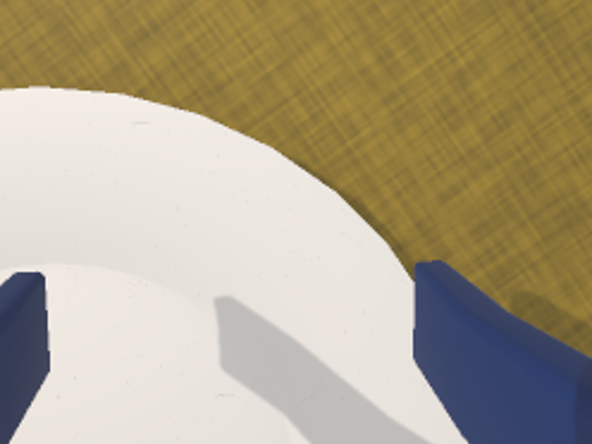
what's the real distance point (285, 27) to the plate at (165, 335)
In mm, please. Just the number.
101
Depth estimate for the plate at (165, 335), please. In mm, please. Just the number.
219
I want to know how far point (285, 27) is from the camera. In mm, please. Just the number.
201
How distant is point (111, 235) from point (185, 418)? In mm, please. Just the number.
65
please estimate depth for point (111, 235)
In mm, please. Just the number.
204
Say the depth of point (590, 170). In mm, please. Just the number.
226
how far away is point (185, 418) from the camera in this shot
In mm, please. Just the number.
227
